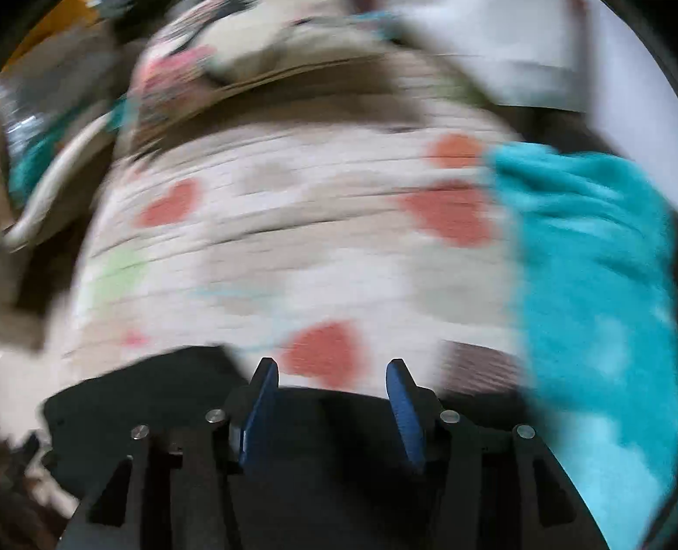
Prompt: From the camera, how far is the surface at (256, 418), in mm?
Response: 77 mm

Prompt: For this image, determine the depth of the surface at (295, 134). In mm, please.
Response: 296 mm

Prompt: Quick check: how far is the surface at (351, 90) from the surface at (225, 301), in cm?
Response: 32.3 cm

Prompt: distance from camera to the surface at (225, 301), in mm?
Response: 211 mm

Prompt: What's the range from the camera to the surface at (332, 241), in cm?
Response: 22.9 cm

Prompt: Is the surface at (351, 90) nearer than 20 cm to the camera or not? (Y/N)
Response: N

